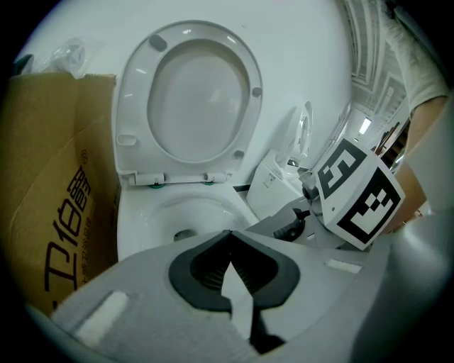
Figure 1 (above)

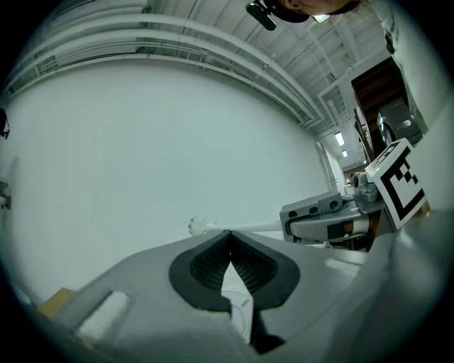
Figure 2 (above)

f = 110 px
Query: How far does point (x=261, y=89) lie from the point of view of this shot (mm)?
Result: 1097 mm
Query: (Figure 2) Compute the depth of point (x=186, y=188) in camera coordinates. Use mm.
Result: 551 mm
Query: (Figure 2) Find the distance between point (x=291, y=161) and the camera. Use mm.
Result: 1164 mm
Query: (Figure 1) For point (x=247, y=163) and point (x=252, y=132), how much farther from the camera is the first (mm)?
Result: 517 mm
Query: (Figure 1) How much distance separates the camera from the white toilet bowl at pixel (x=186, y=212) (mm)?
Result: 357 mm
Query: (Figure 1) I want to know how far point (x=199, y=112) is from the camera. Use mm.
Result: 228 mm
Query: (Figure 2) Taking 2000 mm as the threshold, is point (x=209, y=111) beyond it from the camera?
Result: no
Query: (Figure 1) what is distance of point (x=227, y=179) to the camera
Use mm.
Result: 385 mm
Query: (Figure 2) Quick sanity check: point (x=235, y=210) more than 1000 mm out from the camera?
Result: no
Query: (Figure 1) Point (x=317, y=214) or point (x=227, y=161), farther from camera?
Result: point (x=227, y=161)
